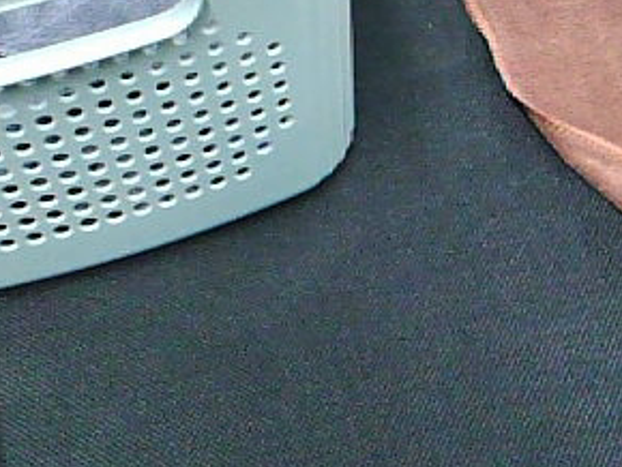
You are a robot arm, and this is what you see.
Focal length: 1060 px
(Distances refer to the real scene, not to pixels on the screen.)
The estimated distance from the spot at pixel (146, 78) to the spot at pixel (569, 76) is 21 cm.
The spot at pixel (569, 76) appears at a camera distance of 48 cm.
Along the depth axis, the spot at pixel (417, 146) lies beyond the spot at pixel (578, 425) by 8 cm.
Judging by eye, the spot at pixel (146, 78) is 35 cm from the camera.
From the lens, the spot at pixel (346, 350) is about 41 cm away.
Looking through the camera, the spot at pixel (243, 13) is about 35 cm away.
